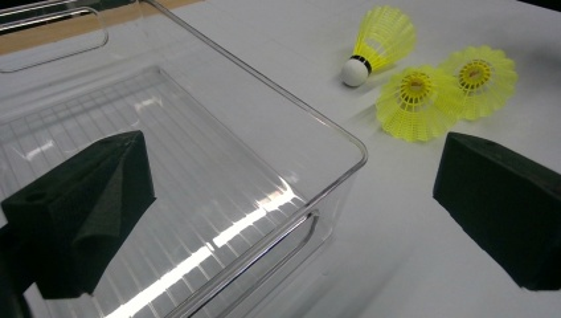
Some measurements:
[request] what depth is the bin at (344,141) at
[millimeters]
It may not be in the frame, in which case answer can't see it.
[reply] 140 millimeters
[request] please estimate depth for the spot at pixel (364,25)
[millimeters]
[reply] 293 millimeters
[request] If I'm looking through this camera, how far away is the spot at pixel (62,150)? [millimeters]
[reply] 222 millimeters
